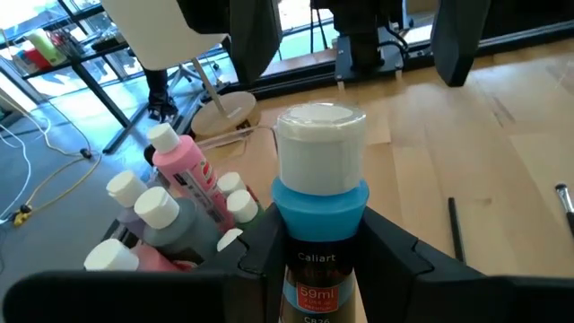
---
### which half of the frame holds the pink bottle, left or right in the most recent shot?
left

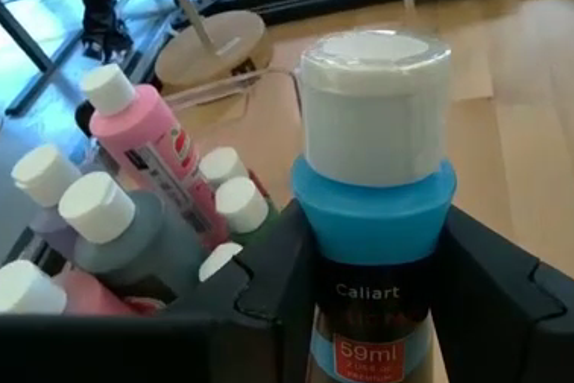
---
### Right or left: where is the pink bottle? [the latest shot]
left

